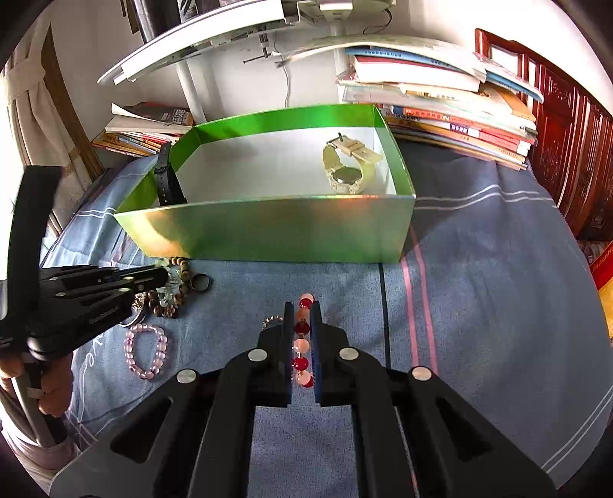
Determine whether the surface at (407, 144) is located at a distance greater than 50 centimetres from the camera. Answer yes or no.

no

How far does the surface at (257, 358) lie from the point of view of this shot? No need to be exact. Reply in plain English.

It's roughly 7 centimetres from the lens.

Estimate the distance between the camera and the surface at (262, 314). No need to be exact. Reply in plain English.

Close to 18 centimetres.

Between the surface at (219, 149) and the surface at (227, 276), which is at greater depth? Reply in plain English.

It would be the surface at (219, 149).

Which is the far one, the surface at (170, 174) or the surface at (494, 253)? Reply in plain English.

The surface at (170, 174), it's more distant.

